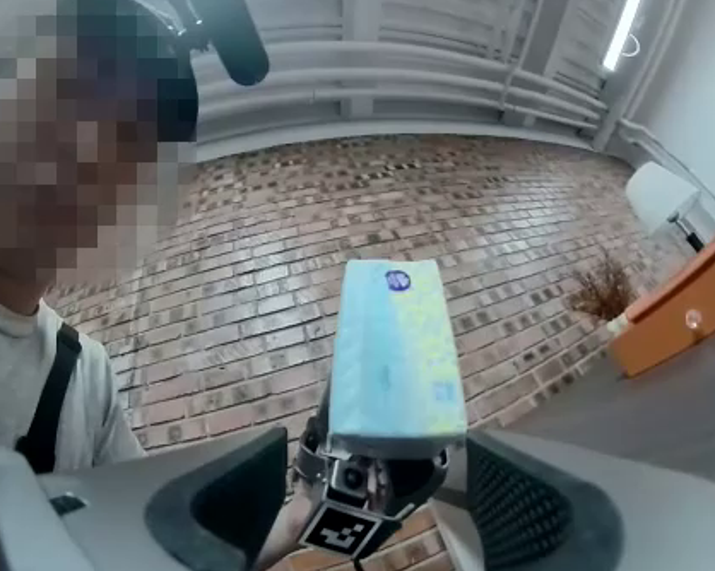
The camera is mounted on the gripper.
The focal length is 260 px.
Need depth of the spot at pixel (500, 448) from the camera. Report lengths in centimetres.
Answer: 6.3
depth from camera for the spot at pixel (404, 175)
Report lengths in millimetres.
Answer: 1193
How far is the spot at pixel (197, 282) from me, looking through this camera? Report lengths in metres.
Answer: 0.754
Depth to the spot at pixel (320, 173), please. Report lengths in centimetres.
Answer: 116.0
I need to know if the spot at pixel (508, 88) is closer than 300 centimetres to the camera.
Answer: Yes.
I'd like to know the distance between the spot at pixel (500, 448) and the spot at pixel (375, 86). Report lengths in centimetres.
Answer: 184.1
